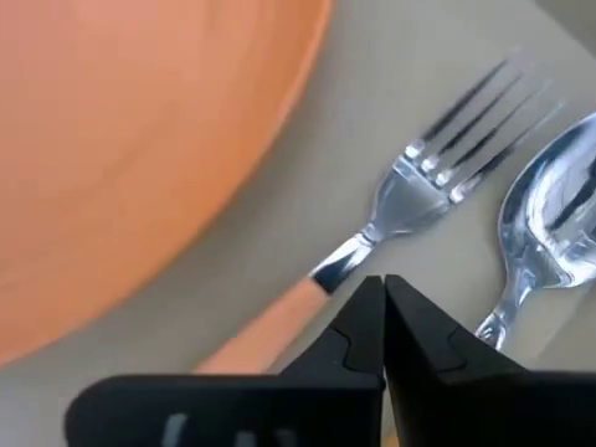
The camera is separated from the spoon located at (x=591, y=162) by 4.6 inches.
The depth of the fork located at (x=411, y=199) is 5.0 inches.
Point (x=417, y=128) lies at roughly 5.1 inches from the camera.
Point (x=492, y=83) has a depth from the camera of 5.1 inches.
